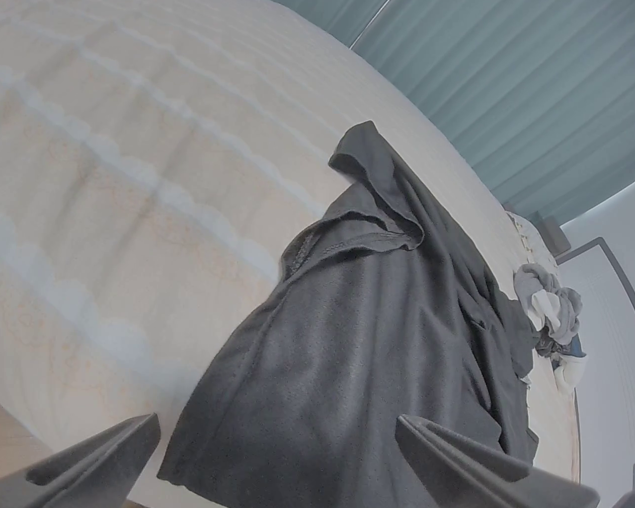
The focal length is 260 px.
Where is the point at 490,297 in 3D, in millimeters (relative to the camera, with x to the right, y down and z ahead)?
(236, 51, 319)

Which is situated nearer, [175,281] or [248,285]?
[175,281]

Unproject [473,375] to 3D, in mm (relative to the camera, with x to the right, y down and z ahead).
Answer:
(155, 110, 216)

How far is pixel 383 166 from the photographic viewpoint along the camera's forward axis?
0.28 meters

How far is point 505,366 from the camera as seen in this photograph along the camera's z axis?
0.27 metres

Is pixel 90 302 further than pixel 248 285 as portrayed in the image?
No

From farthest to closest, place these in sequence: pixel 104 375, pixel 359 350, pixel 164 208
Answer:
pixel 359 350, pixel 164 208, pixel 104 375

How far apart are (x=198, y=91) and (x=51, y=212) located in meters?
0.17

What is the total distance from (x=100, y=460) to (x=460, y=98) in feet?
5.89

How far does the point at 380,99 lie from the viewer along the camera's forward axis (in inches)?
24.27

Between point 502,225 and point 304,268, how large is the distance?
41.04 inches

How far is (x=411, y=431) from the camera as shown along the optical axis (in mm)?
77

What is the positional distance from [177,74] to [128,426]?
10.48 inches

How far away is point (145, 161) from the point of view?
128 millimetres

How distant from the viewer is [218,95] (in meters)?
0.21

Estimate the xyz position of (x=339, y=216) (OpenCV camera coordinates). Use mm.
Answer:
(16, -27, 187)

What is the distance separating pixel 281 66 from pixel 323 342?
385 mm

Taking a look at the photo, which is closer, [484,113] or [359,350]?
[359,350]

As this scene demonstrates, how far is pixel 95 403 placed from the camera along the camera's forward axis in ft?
0.21

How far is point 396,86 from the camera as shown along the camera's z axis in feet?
4.52

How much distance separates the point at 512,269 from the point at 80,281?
2.751 ft

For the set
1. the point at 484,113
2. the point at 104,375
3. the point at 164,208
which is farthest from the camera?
the point at 484,113

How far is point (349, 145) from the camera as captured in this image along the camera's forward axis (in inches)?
9.75
